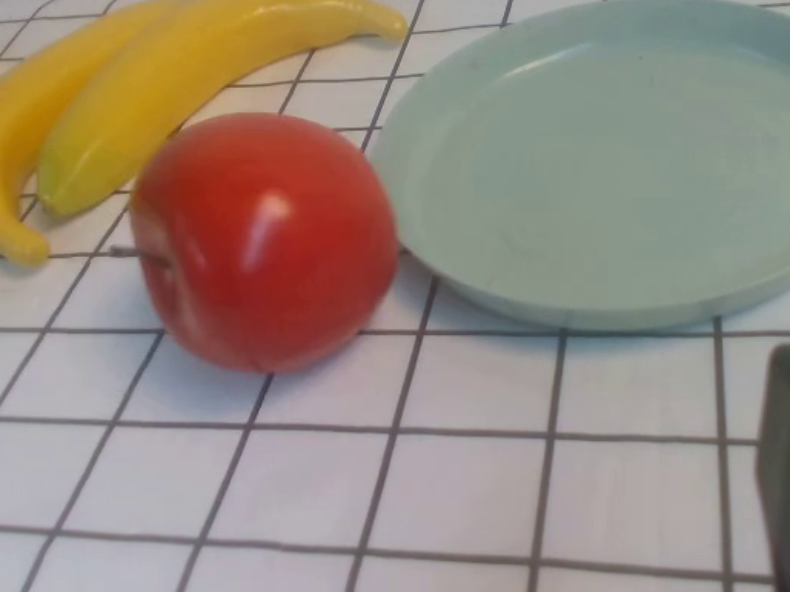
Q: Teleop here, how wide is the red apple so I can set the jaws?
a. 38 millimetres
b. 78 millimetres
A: b
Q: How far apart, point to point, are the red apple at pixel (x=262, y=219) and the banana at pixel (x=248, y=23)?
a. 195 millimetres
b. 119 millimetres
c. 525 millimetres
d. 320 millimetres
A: a
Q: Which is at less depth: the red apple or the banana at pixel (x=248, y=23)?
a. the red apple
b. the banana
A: a
